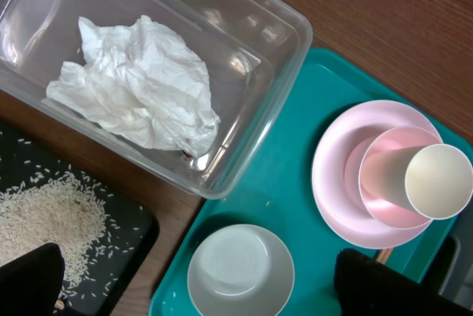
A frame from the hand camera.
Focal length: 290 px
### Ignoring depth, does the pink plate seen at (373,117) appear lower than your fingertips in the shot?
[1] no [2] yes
1

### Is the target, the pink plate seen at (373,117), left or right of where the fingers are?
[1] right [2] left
1

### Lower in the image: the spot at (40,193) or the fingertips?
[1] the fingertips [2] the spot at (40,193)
1

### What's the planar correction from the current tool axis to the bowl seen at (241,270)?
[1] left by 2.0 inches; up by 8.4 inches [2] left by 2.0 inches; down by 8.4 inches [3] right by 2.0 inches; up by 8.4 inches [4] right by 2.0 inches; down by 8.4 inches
4

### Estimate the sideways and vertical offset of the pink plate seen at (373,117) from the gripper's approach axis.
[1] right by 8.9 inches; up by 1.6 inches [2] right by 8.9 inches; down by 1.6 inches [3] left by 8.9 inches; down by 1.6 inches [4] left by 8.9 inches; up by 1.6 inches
2

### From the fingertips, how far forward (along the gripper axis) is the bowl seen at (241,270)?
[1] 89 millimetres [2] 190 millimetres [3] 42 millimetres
2

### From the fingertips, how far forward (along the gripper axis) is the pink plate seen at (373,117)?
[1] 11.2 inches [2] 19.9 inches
1

